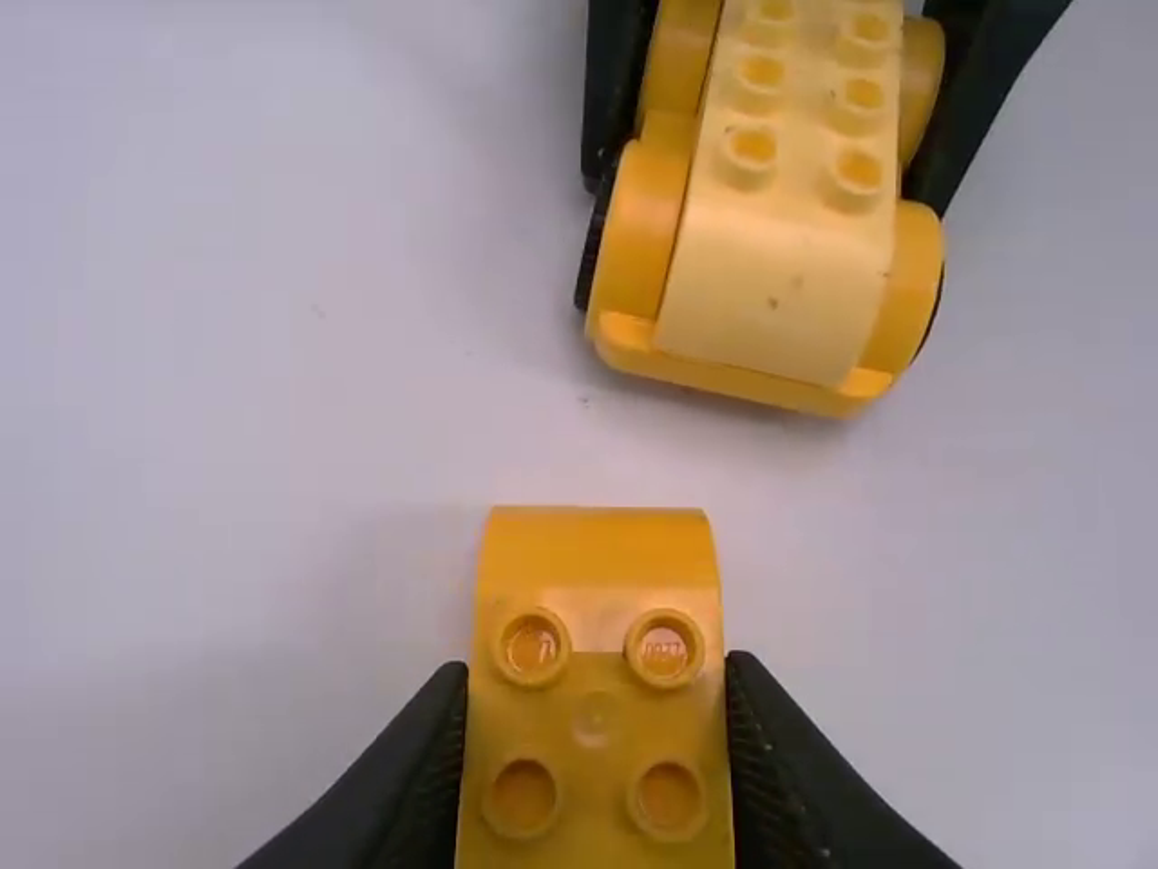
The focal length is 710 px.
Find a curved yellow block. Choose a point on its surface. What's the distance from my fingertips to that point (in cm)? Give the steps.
Where the fingertips would meet: at (598, 697), depth ~ 9.5 cm
Curved yellow block: at (596, 726), depth ~ 8.3 cm
Forward = object depth - fingertip depth = 8.3 - 9.5 = -1.2 cm
Right of the fingertips ~ 0.0 cm
Down from the fingertips ~ -0.1 cm
Total distance = sqrt(forward**2 + right**2 + down**2) = sqrt((-1.2)**2 + 0.0**2 + (-0.1)**2) = 1.2 cm
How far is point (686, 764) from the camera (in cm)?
8.1
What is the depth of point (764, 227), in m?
0.10
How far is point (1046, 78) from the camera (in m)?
0.18
